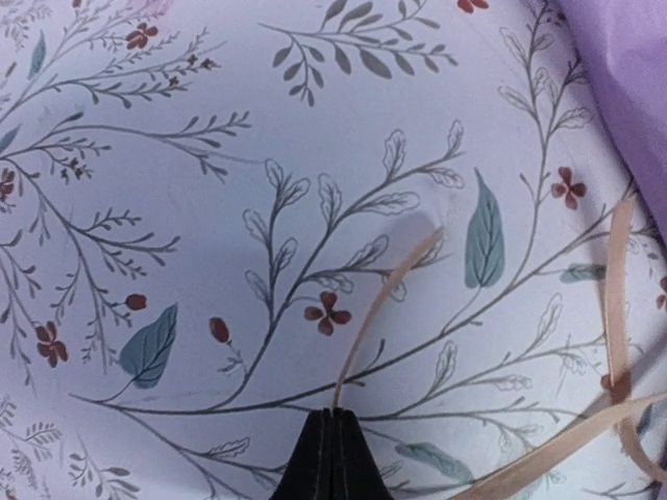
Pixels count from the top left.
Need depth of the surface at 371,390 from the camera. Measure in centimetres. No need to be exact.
10 centimetres
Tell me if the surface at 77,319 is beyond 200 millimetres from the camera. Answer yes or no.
no
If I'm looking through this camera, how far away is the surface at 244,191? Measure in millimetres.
103 millimetres
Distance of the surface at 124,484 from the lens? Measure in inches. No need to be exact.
4 inches
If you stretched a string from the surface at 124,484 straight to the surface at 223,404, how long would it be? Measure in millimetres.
63 millimetres
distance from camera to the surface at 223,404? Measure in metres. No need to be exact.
0.10 metres
